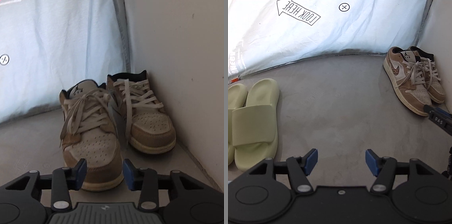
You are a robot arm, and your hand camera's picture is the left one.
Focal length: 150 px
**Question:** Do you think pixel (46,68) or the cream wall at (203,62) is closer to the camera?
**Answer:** The cream wall at (203,62).

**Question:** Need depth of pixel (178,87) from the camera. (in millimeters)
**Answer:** ~262 mm.

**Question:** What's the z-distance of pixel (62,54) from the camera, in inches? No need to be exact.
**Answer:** ~14 in.

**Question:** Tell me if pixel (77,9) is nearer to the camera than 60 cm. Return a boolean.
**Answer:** True

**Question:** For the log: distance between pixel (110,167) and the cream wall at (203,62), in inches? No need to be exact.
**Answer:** ~8 in.

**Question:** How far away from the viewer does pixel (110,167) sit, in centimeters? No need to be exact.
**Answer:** ~17 cm.

